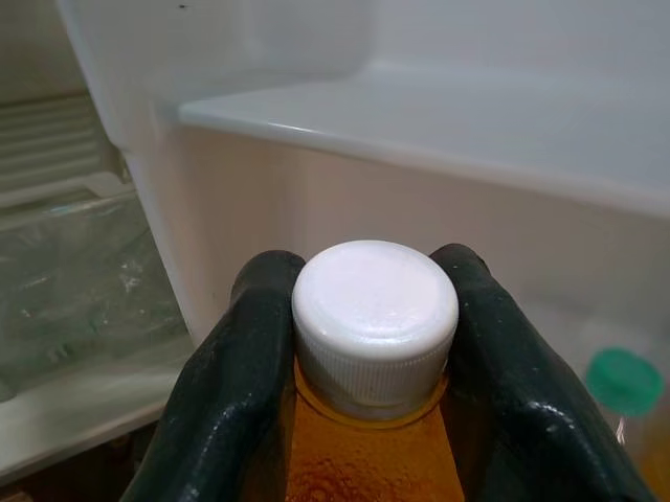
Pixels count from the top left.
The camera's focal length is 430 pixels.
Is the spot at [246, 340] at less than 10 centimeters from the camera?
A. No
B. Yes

B

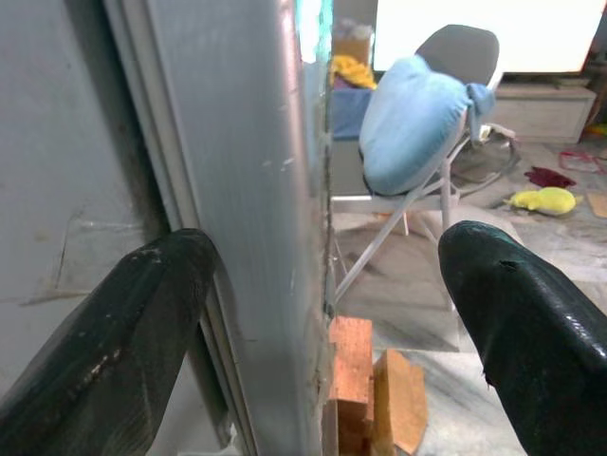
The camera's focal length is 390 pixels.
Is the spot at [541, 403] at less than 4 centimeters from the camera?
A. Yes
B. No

B

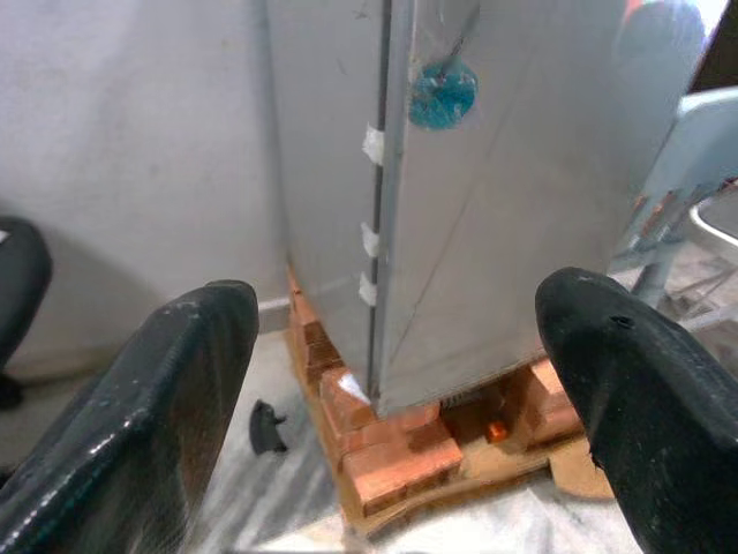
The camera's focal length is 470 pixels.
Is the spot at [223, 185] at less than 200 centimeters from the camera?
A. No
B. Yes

B

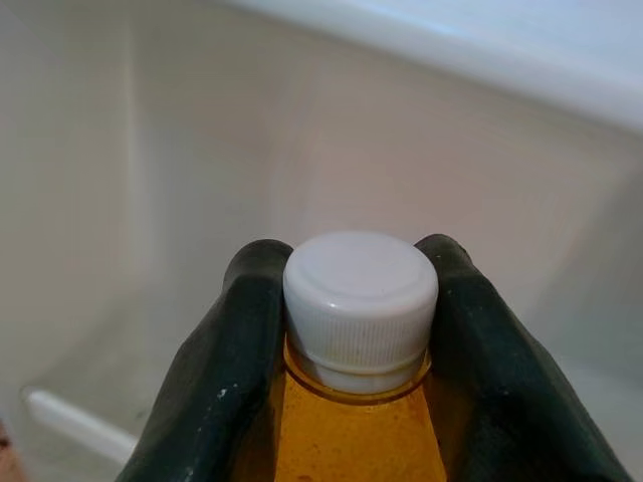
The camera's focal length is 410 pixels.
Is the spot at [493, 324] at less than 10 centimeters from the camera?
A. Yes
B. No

A

